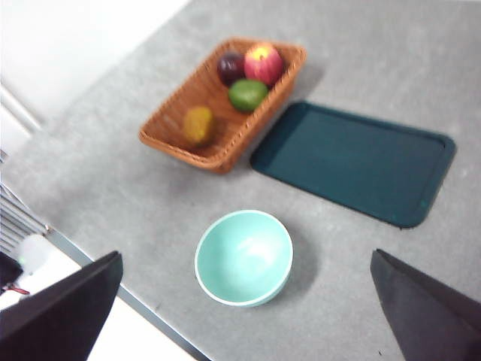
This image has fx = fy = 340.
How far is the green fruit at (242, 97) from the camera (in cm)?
57.3
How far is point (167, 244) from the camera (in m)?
0.504
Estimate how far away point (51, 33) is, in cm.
131.4
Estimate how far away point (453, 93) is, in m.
0.534
